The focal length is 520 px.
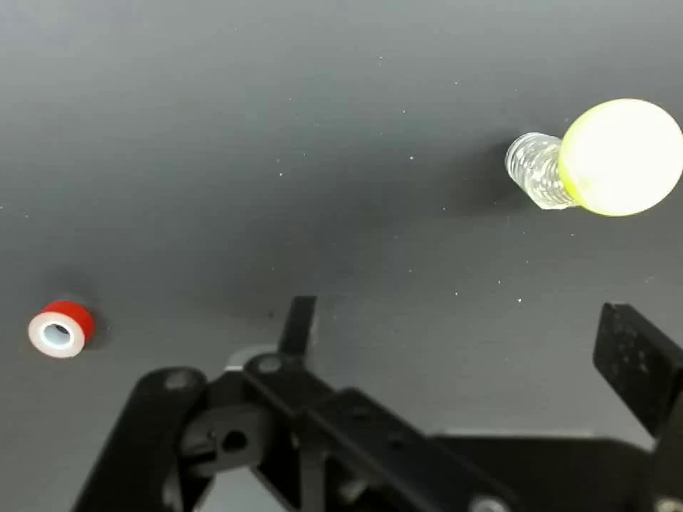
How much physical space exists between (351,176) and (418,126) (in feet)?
0.247

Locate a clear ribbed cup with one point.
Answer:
[536, 171]

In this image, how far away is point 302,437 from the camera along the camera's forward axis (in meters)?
0.095

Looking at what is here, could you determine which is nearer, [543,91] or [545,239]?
[543,91]

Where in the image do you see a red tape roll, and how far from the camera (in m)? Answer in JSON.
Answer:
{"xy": [59, 329], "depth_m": 0.524}

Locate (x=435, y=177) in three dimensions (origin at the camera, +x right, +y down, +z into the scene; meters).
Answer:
(0.089, -0.074, 0.489)

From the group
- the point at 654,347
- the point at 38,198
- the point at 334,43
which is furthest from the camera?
the point at 38,198

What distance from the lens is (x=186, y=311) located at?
53.6cm

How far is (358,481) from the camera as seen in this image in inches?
3.33

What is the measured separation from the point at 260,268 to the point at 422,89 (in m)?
0.228

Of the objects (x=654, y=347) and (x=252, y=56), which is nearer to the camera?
(x=654, y=347)

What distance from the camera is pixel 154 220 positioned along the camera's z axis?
49.7 cm

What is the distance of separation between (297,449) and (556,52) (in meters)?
0.453

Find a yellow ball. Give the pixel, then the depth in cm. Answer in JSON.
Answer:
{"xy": [625, 156], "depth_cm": 32.1}

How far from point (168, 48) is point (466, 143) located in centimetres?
26.9

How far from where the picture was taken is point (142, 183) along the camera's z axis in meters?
0.483

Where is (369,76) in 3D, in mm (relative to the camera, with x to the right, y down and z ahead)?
(25, -156, 452)

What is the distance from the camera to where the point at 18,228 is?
496mm

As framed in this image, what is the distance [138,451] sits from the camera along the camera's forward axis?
89 mm

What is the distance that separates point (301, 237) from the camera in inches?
19.99
